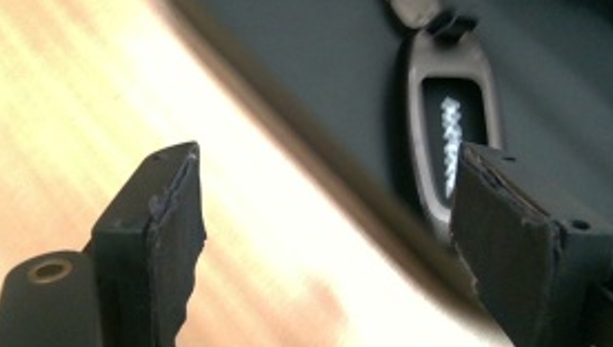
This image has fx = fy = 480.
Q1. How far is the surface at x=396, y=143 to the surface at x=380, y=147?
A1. 0.007 m

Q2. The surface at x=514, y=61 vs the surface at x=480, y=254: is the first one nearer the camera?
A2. nope

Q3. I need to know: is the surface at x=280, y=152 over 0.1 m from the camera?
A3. yep

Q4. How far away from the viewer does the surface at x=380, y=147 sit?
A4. 0.193 m

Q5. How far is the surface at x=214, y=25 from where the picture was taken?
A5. 0.192 m

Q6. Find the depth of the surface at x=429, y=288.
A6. 0.178 m

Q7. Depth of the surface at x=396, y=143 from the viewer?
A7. 0.194 m

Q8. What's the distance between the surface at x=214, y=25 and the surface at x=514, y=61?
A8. 0.130 m

